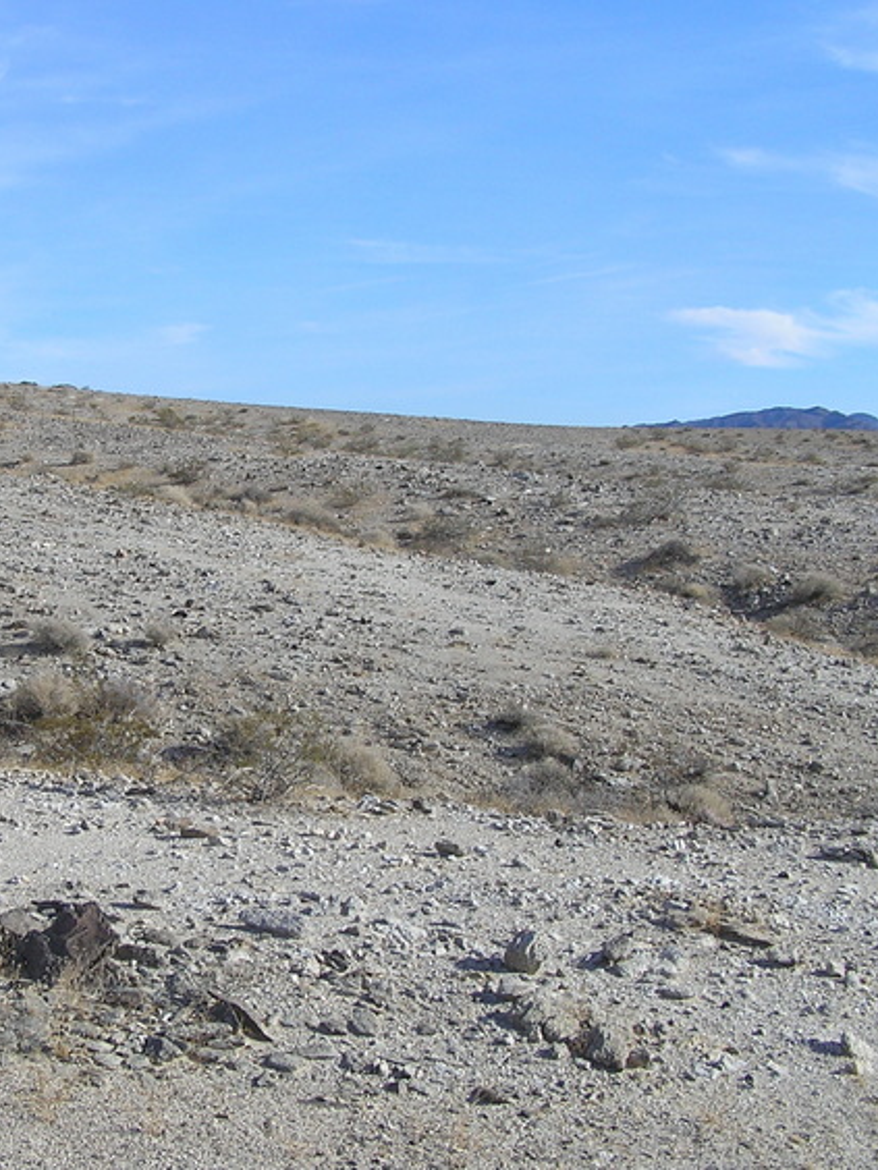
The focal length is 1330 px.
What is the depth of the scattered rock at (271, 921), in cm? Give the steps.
Edge pixels: (239, 918), (303, 927)
Actual size ≈ 35.9 cm
Apparent size = √((303 − 239)² + (927 − 918)²) = 65 px
Depth = focal length × actual size / apparent size = 1330 × 35.9 / 65 = 734.6 cm
